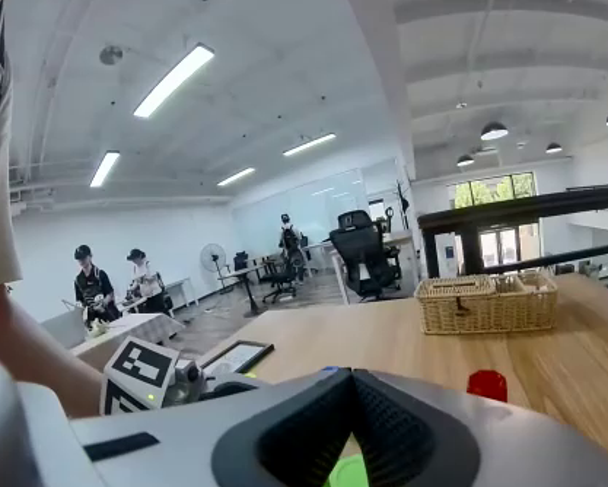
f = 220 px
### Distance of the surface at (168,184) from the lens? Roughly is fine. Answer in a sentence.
The depth is 5.4 m.

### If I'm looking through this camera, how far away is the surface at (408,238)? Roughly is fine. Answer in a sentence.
I'd estimate 2.2 m.

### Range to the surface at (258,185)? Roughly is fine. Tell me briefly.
6.5 m, roughly.

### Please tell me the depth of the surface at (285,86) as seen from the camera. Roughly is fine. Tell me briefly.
Depth: 3.5 m.

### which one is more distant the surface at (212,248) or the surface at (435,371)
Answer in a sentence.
The more distant is the surface at (212,248).

